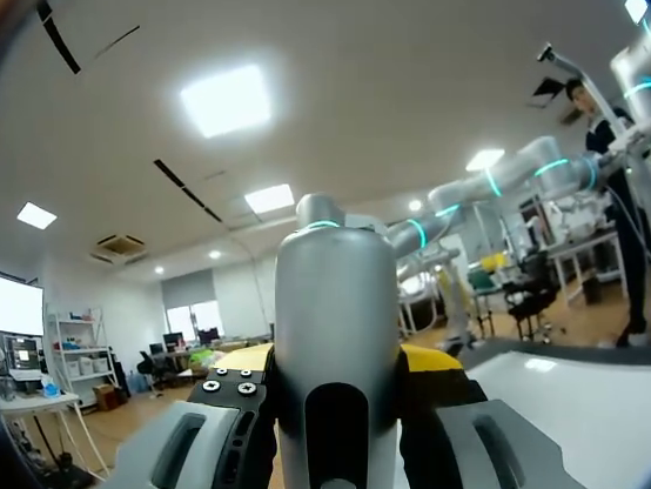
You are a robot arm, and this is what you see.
Question: Please report how much more distance separates the camera from the spot at pixel <380, 52> than from the probe located at <336, 361>. Answer in m. Leave out the unit.
Answer: 1.4

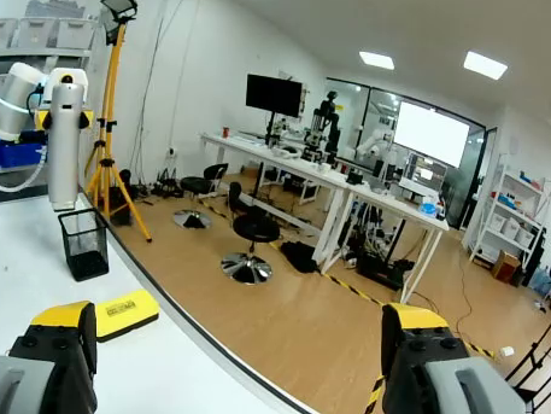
Question: Please report how much more distance separates the camera from the spot at pixel <148, 104> than from the probe located at <65, 150>. Answer in m. Leave out the unit.
Answer: 2.1

